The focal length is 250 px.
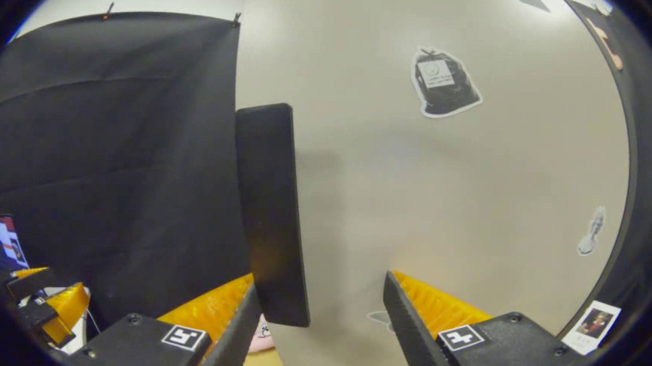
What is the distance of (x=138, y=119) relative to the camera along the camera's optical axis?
26.79 inches

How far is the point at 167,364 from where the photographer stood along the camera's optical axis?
1.71 inches

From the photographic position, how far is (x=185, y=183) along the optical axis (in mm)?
587

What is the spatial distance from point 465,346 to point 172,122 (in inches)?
31.29

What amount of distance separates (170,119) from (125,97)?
0.46 metres

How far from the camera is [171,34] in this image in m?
0.73

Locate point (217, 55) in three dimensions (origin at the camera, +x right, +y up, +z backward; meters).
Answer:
(-0.324, 0.455, -0.615)

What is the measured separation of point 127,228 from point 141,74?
72.3 centimetres

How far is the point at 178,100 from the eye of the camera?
61.2 cm

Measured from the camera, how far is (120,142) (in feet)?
2.38

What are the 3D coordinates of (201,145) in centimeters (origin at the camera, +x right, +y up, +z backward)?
(-32.0, 11.7, -58.0)

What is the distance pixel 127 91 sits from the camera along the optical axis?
0.73 m

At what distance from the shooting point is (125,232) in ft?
2.35

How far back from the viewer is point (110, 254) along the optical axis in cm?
70.6

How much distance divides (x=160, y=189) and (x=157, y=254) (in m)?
0.23

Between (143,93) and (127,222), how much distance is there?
1.873 feet

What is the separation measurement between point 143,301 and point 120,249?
0.969 ft

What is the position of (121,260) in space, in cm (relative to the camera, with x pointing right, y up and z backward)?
(-83.6, -34.0, -70.1)
